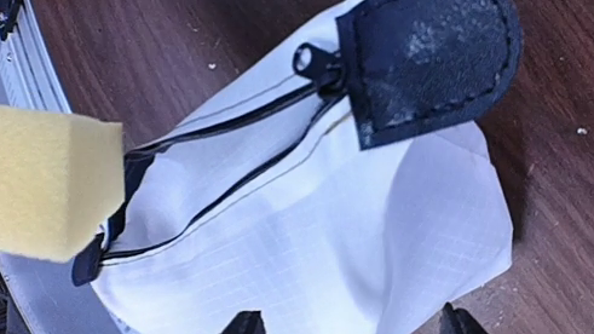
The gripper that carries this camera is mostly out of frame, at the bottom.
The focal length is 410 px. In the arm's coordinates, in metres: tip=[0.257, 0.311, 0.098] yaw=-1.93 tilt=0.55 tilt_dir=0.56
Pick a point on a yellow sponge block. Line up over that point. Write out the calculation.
Yellow sponge block: at (36, 174)
Going straight down, the gripper lands at: (438, 220)
Offset right in the image ≈ -0.045 m
Offset up in the image ≈ 0.046 m
Image right, in the arm's axes = (cos(yaw), sin(yaw)) = (cos(-1.93), sin(-1.93)) = (-0.352, -0.936)
Image up, in the arm's axes = (-sin(yaw), cos(yaw)) = (0.936, -0.352)
Move = offset right * image right + offset up * image up = -0.045 * (-0.352, -0.936) + 0.046 * (0.936, -0.352) = (0.059, 0.026) m
New position = tip + move = (0.257, 0.311) + (0.059, 0.026) = (0.316, 0.337) m
Length of the move = sqrt(0.059^2 + 0.026^2) = 0.064 m
Lined up already (within 0.02 m)? 0.064 >= 0.02, so no
